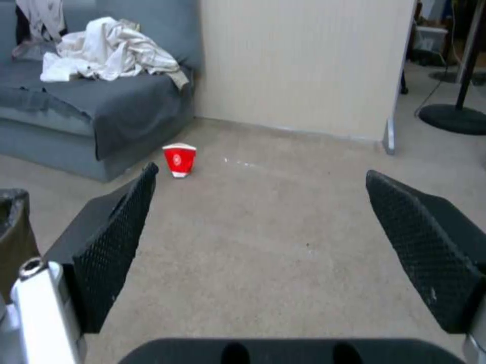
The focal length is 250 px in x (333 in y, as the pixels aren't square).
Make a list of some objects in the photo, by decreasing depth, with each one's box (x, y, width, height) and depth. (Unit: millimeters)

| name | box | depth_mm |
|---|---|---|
| white plastic box | [414, 26, 34, 27] | 2974 |
| black round stand base | [419, 105, 67, 30] | 1507 |
| beige partition panel | [196, 0, 219, 140] | 1309 |
| white cloth | [40, 17, 148, 72] | 1260 |
| red paper cup | [163, 143, 33, 35] | 1089 |
| gray blanket | [0, 61, 192, 99] | 1035 |
| gray sofa | [0, 0, 202, 181] | 940 |

